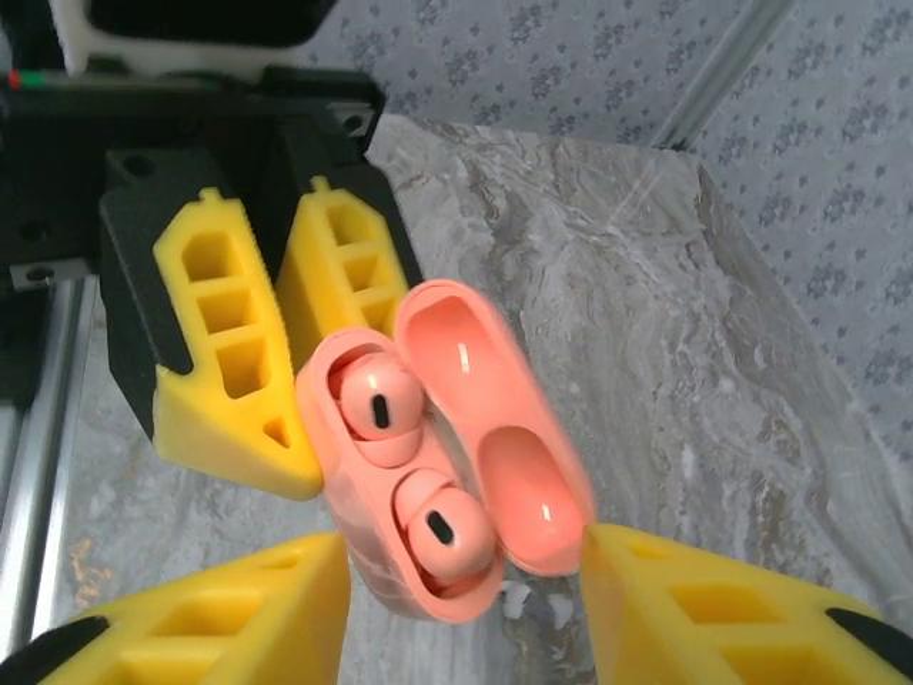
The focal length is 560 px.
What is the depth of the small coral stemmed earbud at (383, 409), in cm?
10.1
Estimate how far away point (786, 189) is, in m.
0.68
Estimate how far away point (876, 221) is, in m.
0.59
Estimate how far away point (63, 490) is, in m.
0.33
